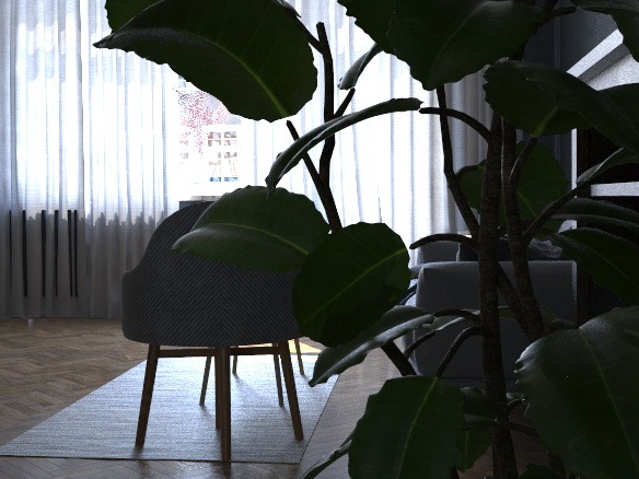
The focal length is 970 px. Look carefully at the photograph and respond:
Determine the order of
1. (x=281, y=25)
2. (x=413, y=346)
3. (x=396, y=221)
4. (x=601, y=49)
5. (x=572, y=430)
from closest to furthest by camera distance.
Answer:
1. (x=572, y=430)
2. (x=281, y=25)
3. (x=413, y=346)
4. (x=601, y=49)
5. (x=396, y=221)

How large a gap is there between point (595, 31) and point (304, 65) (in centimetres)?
440

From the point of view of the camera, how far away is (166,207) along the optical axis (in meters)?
6.47

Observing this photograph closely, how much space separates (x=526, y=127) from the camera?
759mm

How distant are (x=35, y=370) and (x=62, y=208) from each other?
7.03 feet

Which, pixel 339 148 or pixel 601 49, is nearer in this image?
pixel 601 49

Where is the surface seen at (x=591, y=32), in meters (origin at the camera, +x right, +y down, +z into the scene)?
(1.41, -1.08, 5.05)

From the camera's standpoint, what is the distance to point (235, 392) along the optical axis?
406cm

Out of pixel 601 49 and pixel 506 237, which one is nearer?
pixel 601 49

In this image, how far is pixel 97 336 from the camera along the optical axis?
226 inches

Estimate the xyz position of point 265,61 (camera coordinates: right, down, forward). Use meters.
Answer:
(-0.05, -0.16, 0.86)

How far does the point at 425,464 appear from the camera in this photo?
757 millimetres

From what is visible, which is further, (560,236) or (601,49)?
(601,49)

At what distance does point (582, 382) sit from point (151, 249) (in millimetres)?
2468

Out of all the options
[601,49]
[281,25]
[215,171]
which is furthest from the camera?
[215,171]

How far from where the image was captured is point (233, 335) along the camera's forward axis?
3.01 m

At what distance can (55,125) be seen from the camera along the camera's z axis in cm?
661

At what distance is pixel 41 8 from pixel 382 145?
253 cm

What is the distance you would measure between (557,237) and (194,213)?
2173 mm

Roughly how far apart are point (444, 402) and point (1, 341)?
5.16 m

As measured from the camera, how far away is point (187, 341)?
118 inches

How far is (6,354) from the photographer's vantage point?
5.08 meters

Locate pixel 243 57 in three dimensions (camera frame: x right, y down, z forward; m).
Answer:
(-0.07, -0.16, 0.85)
